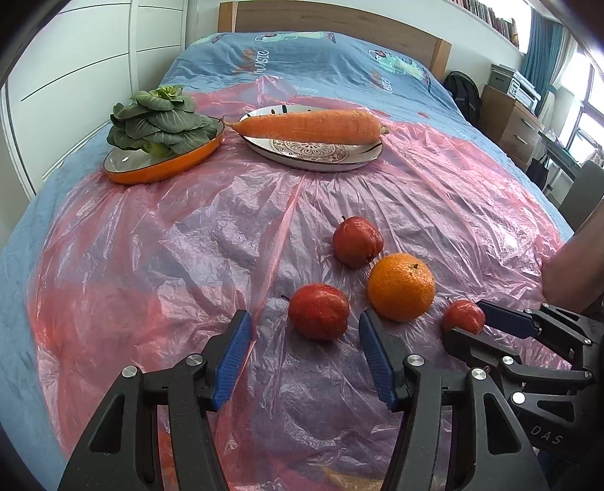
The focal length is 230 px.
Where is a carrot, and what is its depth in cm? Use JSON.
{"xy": [349, 127], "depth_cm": 24.7}
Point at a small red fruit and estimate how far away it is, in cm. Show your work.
Location: (319, 309)
Edges: (288, 308), (348, 315)
Apparent size = √((348 − 288)² + (315 − 308)²) = 60 px
Real size ≈ 3.1 cm
Depth = focal length × real size ÷ apparent size = 230 × 3.1 ÷ 60 = 11.9 cm
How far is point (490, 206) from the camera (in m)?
0.227
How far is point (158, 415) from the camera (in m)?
0.076
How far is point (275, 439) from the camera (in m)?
0.083
